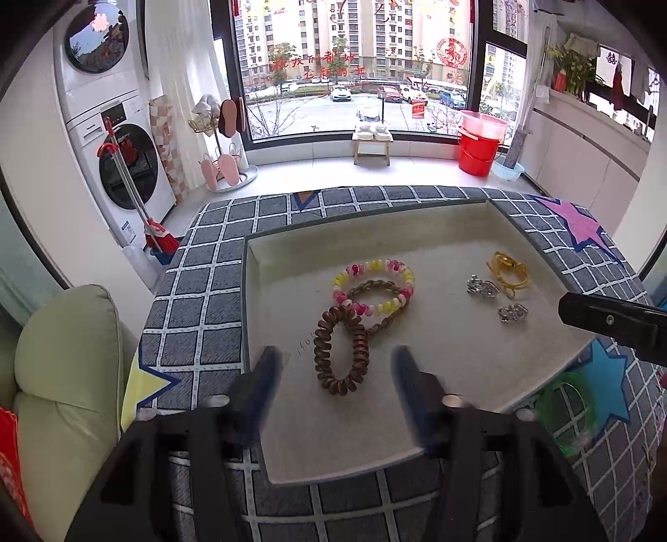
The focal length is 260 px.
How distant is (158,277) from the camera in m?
1.03

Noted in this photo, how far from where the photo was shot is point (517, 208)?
32.1 centimetres

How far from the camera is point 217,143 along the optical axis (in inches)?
54.20

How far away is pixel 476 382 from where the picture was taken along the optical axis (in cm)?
16.3

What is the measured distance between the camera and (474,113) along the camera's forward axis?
140.0 cm

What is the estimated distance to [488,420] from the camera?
0.215 ft

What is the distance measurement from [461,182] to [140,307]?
6.343 feet

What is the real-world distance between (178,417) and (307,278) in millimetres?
181

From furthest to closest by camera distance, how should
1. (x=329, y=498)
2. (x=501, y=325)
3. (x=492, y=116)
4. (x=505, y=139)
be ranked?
(x=505, y=139) → (x=492, y=116) → (x=501, y=325) → (x=329, y=498)

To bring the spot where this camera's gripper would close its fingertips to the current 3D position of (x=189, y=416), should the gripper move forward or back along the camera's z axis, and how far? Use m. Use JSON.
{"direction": "back", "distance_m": 0.064}

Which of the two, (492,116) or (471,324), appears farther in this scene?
(492,116)

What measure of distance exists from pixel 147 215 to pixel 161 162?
64.1cm

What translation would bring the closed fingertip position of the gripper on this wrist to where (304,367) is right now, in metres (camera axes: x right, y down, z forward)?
(-0.023, 0.025, 0.051)

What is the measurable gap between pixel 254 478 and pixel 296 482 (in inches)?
1.94

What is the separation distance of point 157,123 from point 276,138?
90.2 centimetres

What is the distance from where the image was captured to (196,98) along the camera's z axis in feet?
3.82

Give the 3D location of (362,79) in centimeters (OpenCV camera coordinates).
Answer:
(18.2, -145.6, 138.8)

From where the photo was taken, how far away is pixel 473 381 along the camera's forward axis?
0.537 ft

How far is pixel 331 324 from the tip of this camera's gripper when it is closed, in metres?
0.04

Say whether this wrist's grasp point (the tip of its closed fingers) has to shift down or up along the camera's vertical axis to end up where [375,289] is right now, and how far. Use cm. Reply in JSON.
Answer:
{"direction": "up", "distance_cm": 3.2}

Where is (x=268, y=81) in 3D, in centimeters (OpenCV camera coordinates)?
(-48.2, -144.3, 135.2)

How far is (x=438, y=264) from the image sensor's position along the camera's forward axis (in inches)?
9.51

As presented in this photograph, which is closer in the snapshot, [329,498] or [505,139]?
[329,498]

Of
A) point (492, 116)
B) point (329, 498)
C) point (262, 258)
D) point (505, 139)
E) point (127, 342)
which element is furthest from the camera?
point (505, 139)

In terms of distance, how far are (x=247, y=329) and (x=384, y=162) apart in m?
1.81

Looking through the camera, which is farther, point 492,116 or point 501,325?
point 492,116

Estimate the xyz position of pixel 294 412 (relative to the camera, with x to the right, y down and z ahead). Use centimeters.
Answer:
(-2.8, 8.7, 15.9)
